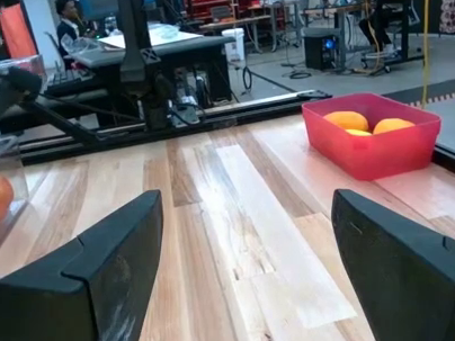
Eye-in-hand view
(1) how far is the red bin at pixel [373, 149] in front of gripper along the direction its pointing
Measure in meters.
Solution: 0.336
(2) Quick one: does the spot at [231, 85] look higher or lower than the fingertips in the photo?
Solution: higher
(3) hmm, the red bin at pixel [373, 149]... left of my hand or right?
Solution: right
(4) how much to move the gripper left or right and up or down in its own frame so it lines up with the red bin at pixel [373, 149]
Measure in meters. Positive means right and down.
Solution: (0.187, 0.107)
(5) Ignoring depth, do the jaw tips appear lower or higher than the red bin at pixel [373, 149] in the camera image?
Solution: lower
